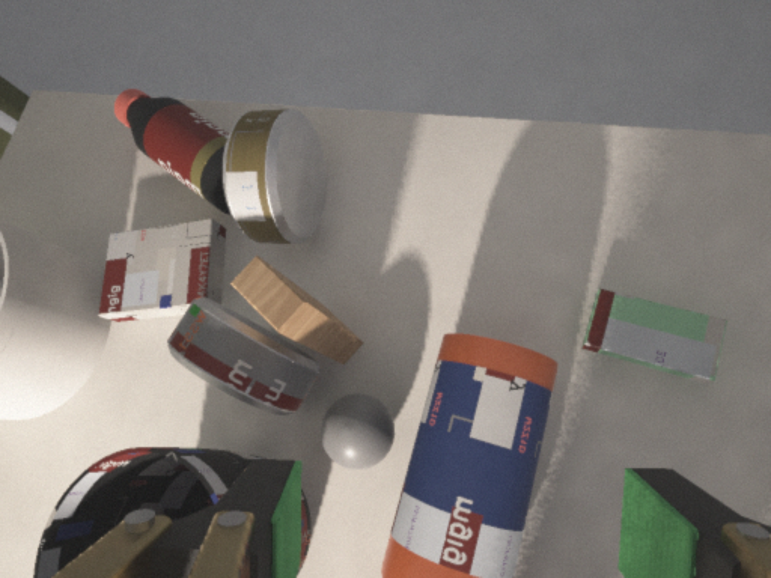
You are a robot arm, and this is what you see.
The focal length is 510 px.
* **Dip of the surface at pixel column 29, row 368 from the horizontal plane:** 89 deg
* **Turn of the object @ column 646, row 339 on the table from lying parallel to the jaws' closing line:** 19 deg
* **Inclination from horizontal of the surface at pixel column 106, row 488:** 89 deg
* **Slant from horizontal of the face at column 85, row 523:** 89 deg
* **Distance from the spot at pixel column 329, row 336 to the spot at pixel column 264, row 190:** 92 millimetres
